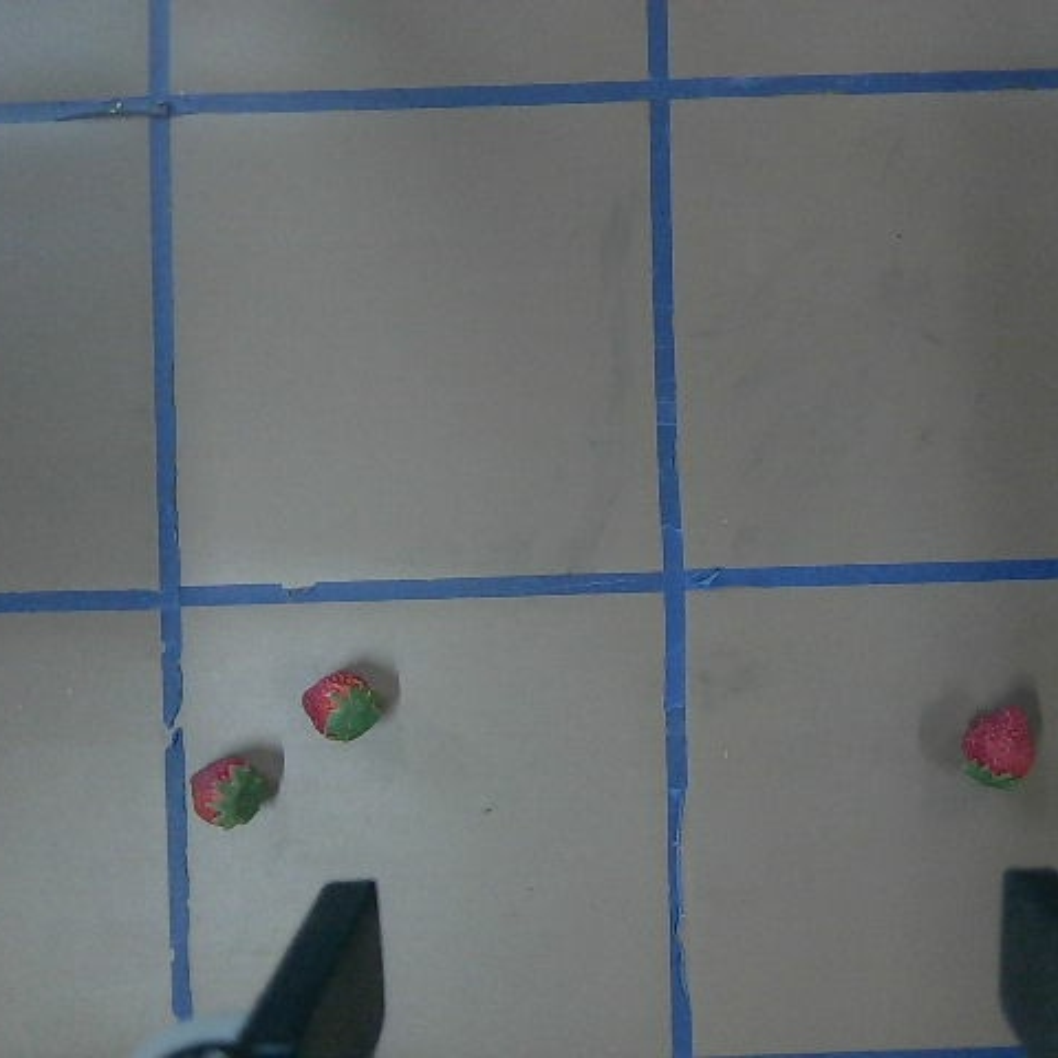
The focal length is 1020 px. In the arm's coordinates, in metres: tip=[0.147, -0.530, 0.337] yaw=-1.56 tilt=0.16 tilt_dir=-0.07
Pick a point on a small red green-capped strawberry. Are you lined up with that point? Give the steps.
Small red green-capped strawberry: at (342, 704)
Going straight down, the gripper lands at: (633, 689)
Gap right in the image ≈ -0.133 m
Gap up in the image ≈ -0.002 m
Image right, in the arm's axes = (cos(yaw), sin(yaw)) = (cos(-1.56), sin(-1.56)) = (0.011, -1.000)
Image up, in the arm's axes = (-sin(yaw), cos(yaw)) = (1.000, 0.011)
Move = gap right · image right + gap up · image up = -0.133 · (0.011, -1.000) + (-0.002) · (1.000, 0.011) = (-0.003, 0.133) m
New position = tip + move = (0.147, -0.530) + (-0.003, 0.133) = (0.144, -0.397) m
Distance to move = √((-0.003)² + 0.133²) = 0.133 m
Lined up (within 0.02 m)? 0.133 ≥ 0.02, so no
